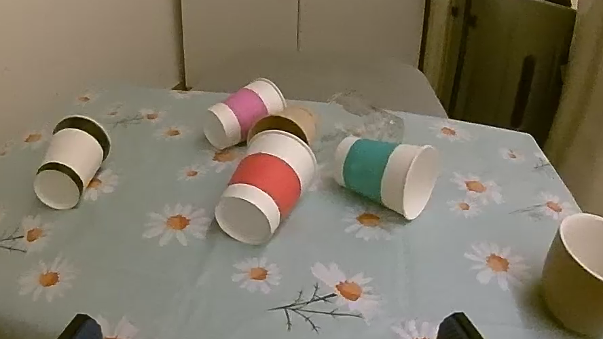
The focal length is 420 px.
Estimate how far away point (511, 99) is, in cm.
105.8
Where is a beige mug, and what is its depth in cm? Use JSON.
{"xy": [586, 279], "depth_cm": 23.6}
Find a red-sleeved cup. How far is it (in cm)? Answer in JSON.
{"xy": [269, 181], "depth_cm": 35.2}
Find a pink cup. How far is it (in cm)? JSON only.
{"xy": [228, 122], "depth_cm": 48.4}
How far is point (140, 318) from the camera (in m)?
0.294
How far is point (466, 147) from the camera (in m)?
0.537
